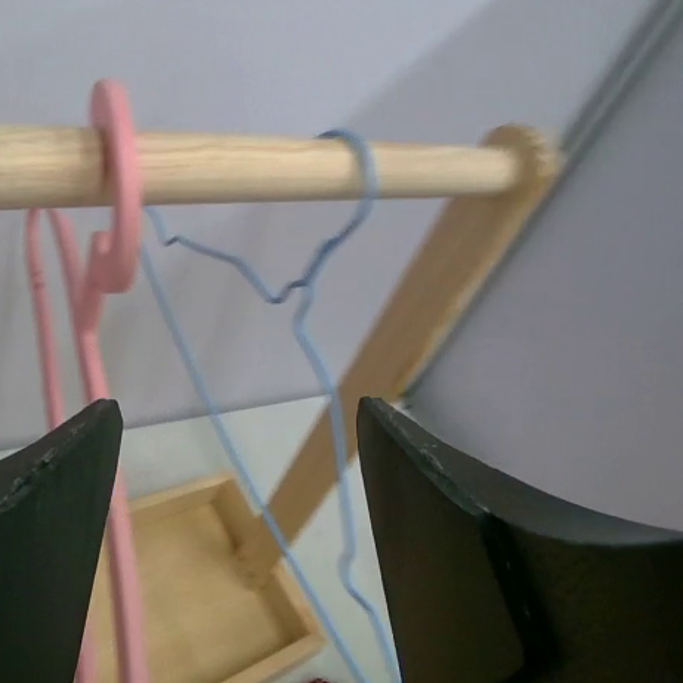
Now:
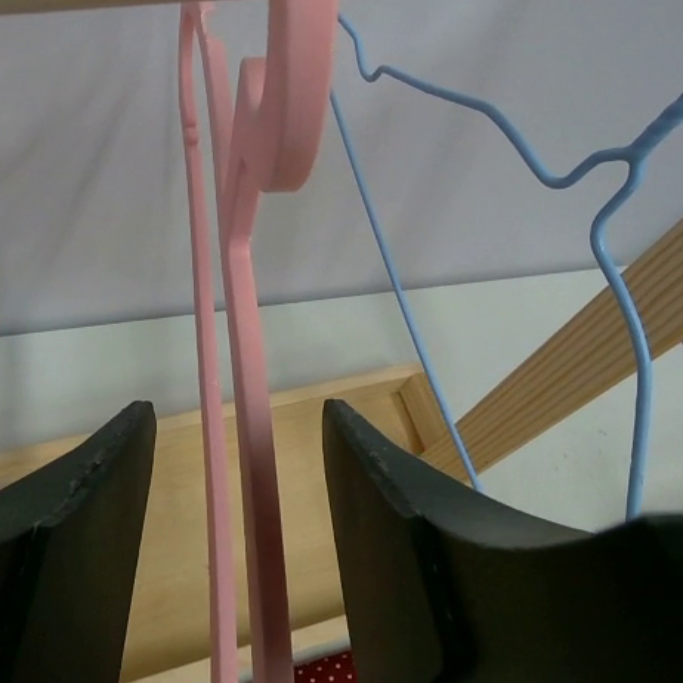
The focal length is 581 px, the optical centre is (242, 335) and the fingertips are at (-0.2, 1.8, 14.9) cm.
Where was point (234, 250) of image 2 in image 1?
[88, 336]
